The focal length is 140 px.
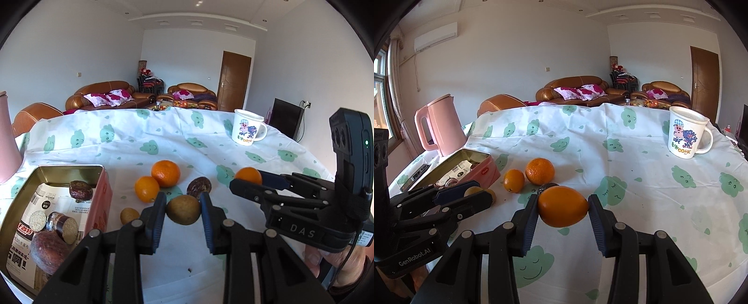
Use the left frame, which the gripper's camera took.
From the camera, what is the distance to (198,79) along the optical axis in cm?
383.7

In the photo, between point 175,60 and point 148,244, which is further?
point 175,60

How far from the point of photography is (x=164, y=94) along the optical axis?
343.1cm

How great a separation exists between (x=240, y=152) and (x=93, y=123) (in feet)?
1.397

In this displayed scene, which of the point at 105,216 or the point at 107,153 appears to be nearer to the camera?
the point at 105,216

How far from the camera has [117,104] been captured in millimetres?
2333

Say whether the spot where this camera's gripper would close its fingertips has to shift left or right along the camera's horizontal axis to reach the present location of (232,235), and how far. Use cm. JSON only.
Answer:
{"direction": "right", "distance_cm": 2.7}

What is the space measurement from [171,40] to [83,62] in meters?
2.841

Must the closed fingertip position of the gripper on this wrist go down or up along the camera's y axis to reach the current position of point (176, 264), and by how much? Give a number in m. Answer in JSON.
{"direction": "down", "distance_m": 0.078}

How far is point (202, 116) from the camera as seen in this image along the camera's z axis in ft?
1.523

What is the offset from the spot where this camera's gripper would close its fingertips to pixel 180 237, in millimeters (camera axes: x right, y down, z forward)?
(-2, 59, 26)

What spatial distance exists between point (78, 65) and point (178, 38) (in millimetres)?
3106

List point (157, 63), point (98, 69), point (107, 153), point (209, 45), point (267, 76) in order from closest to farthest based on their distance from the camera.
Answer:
point (107, 153), point (98, 69), point (267, 76), point (209, 45), point (157, 63)

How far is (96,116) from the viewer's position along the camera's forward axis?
1.156 ft

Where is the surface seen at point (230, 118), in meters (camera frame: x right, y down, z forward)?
(0.179, -0.157, 0.506)

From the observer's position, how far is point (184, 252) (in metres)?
0.139

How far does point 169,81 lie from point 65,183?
4561 millimetres

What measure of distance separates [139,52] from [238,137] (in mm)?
4813

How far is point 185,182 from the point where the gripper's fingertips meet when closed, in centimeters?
11.6

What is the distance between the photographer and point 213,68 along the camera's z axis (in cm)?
360.4

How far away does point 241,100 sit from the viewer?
3.945m

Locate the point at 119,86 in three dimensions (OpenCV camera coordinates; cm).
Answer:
(-151.6, -174.8, 284.2)

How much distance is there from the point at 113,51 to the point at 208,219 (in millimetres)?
4006

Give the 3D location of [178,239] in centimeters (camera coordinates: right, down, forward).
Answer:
(-0.6, 9.5, 15.4)

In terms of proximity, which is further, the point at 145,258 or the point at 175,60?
the point at 175,60

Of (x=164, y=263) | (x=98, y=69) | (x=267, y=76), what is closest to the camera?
(x=164, y=263)

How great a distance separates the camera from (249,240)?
66mm
